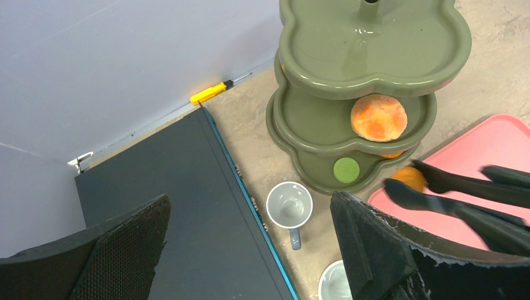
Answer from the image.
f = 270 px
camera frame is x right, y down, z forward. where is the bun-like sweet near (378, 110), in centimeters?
(13.5, -5.2, 33.1)

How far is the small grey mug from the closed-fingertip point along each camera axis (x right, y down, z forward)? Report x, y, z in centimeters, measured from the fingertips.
(3.9, 4.7, 25.9)

